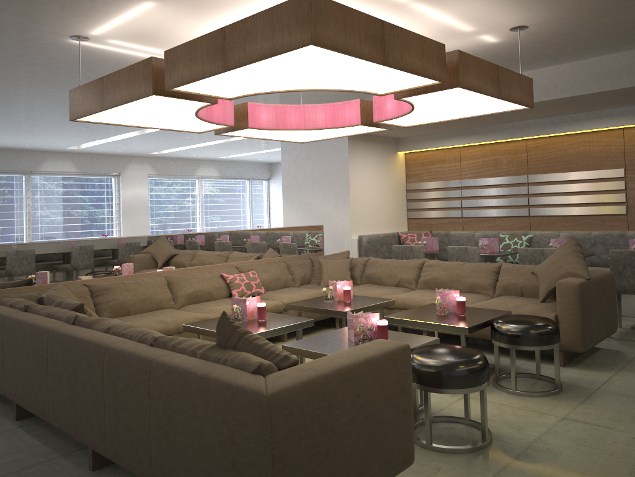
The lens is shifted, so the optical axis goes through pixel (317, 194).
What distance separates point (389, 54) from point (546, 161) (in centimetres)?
453

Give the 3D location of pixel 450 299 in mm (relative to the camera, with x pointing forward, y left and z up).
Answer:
(3991, -968, -754)

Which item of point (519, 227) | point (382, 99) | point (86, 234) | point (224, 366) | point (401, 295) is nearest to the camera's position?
point (224, 366)

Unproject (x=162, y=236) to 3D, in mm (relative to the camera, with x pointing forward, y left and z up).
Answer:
(5020, 1417, -381)

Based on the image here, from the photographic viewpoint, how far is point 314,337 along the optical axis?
3341 mm

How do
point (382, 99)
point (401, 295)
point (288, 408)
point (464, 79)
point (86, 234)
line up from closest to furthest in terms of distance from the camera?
point (288, 408) < point (464, 79) < point (382, 99) < point (401, 295) < point (86, 234)

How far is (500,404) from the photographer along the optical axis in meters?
3.25

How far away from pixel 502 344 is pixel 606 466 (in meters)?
1.06

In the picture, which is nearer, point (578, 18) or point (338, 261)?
point (578, 18)

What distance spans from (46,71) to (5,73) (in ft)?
1.23

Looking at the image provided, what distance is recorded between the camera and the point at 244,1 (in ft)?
11.2

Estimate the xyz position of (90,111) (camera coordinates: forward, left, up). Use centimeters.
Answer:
(376, 155, 57)

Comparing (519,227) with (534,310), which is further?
(519,227)

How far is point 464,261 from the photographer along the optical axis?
572 cm

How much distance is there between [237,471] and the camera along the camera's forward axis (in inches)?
69.7

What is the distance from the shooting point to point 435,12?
12.2 ft

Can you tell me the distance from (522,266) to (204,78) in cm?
320

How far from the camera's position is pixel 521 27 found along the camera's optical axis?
4.10m

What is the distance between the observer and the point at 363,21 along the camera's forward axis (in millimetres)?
2613

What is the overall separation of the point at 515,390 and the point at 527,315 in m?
0.48

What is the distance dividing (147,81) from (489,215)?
200 inches

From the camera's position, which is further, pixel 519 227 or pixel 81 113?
pixel 519 227

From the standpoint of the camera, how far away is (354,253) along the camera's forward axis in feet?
22.9
